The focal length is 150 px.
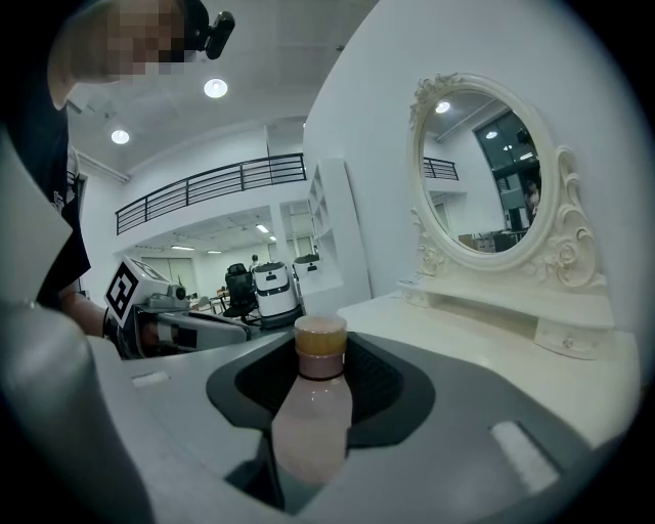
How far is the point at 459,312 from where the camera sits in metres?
0.426

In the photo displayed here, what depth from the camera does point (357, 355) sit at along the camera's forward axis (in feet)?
0.260

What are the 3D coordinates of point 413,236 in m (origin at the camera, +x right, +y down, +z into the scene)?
(0.435, -0.109, 0.699)

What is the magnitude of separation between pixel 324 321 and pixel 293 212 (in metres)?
4.040

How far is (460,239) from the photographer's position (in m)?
0.471

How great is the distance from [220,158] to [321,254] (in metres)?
3.801

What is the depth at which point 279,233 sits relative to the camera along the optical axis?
3205 mm

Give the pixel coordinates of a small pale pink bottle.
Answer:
(313, 409)

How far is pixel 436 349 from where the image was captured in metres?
0.314

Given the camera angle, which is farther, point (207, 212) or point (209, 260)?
point (209, 260)

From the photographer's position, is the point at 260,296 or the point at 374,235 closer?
the point at 374,235

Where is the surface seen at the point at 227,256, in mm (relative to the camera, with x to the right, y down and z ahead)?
(-3383, -87, 4821)

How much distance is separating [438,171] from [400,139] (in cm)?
26.8

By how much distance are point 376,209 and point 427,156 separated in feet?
1.678

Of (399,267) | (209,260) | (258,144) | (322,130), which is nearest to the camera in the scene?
(399,267)

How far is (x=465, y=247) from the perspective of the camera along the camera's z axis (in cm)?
45.0

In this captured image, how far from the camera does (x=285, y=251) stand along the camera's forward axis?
3204 millimetres

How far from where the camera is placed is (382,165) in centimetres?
80.8
